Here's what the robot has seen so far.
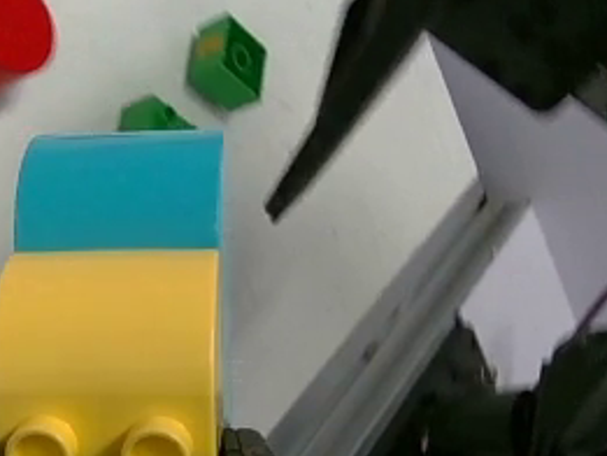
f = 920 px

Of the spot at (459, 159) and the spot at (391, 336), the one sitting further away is the spot at (459, 159).
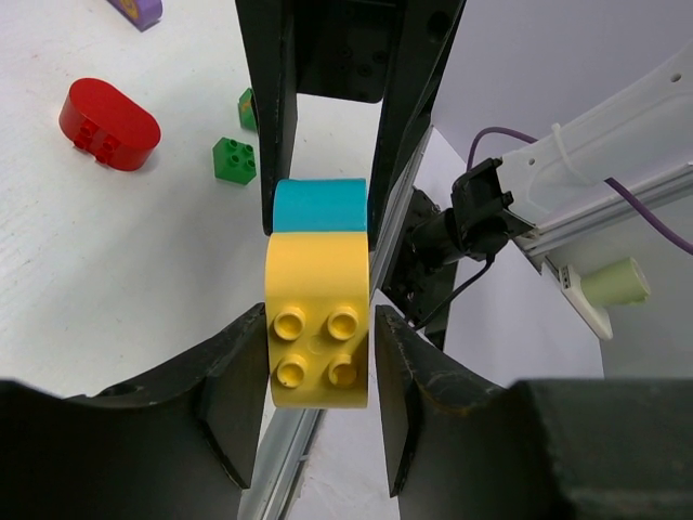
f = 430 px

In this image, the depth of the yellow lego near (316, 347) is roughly 135 millimetres.
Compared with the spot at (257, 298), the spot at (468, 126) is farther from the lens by 354 millimetres.
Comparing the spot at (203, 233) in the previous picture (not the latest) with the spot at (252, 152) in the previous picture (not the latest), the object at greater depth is the spot at (252, 152) in the previous picture (not the latest).
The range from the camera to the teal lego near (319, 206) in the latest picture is 146 millimetres.
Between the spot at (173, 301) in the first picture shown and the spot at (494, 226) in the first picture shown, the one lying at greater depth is the spot at (494, 226) in the first picture shown.
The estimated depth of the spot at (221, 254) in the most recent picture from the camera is 352 millimetres.
